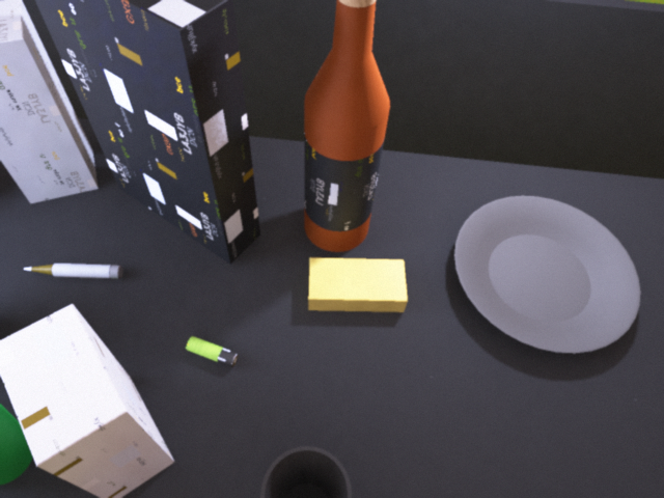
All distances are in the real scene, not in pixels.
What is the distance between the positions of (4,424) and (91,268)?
7.44 inches

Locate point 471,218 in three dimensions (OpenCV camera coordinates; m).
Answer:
(0.161, -0.035, 0.604)

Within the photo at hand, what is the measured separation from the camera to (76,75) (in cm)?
48.7

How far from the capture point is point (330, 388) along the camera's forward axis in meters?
0.51

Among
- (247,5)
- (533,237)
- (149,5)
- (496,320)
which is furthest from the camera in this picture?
(247,5)

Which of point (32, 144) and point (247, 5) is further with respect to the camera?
point (247, 5)

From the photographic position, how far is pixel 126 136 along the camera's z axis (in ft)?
1.69

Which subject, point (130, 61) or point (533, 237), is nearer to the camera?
point (130, 61)

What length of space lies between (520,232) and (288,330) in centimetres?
29.7

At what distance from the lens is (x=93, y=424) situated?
33.3cm

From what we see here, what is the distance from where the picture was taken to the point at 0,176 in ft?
2.09

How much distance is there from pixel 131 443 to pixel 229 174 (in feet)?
0.79

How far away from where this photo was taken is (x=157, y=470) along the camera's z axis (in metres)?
0.45

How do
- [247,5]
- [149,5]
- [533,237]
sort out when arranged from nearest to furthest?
1. [149,5]
2. [533,237]
3. [247,5]

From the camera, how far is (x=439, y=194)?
0.65 meters

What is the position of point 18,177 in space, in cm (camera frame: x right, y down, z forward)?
(-34.9, -7.9, 58.0)

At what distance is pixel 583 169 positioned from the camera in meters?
0.97

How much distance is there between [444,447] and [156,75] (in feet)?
1.33

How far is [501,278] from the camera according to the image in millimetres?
584

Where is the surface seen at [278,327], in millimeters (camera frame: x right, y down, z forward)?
(-56, 81, 543)

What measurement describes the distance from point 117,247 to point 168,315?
0.11 m

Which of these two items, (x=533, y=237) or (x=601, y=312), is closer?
(x=601, y=312)

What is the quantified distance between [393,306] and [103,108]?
34.8cm
